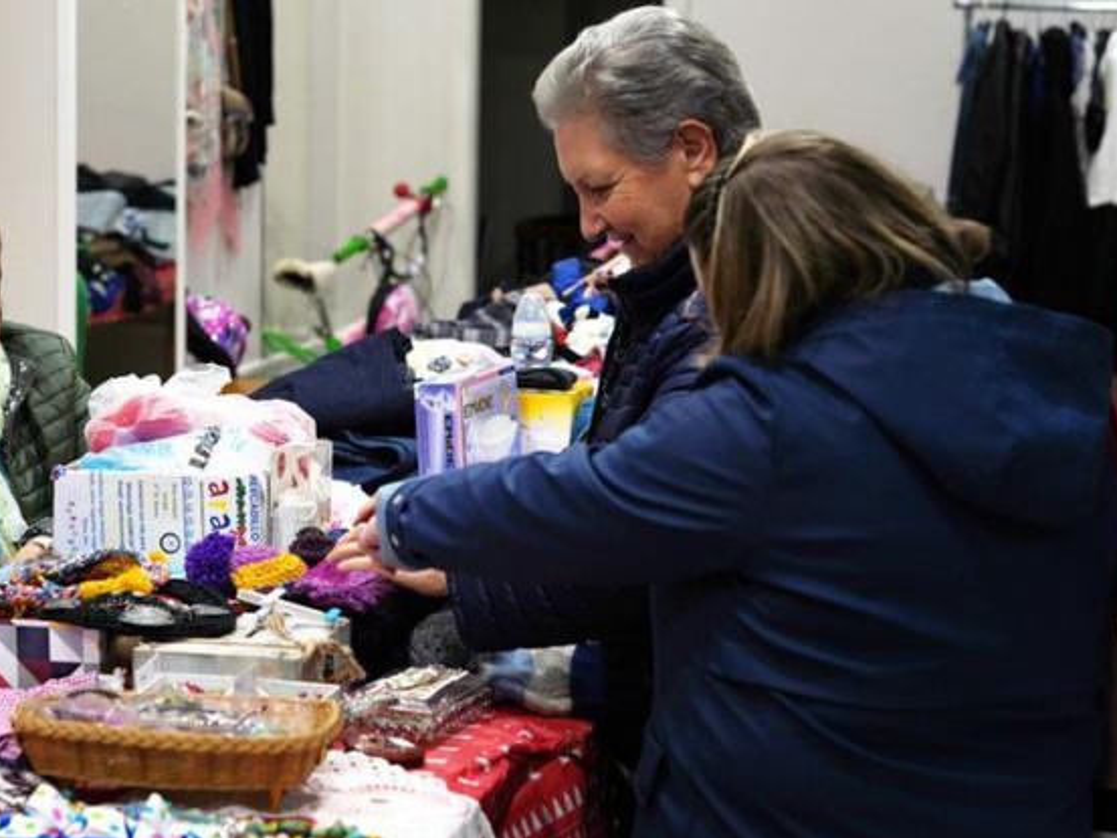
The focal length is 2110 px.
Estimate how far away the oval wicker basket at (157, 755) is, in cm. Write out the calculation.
Opposite edges: (11, 726), (340, 734)
Real span ≈ 34.9 cm
Apparent span = sqrt((340 - 11)^2 + (734 - 726)^2) = 329 px
Depth = focal length * real span / apparent span = 2110 * 34.9 / 329 = 223.8 cm
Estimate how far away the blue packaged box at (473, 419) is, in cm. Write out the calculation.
Opposite edges: (512, 365), (419, 474)
Real span ≈ 21.7 cm
Apparent span = sqrt((512 - 419)^2 + (474 - 365)^2) = 143 px
Depth = focal length * real span / apparent span = 2110 * 21.7 / 143 = 320.2 cm
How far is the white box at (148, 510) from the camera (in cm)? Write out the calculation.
Opposite edges: (52, 514), (270, 520)
Real span ≈ 31.9 cm
Apparent span = sqrt((270 - 52)^2 + (520 - 514)^2) = 218 px
Depth = focal length * real span / apparent span = 2110 * 31.9 / 218 = 308.8 cm
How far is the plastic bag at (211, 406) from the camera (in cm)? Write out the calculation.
Opposite edges: (84, 428), (315, 422)
Real span ≈ 36.2 cm
Apparent span = sqrt((315 - 84)^2 + (428 - 422)^2) = 231 px
Depth = focal length * real span / apparent span = 2110 * 36.2 / 231 = 330.7 cm
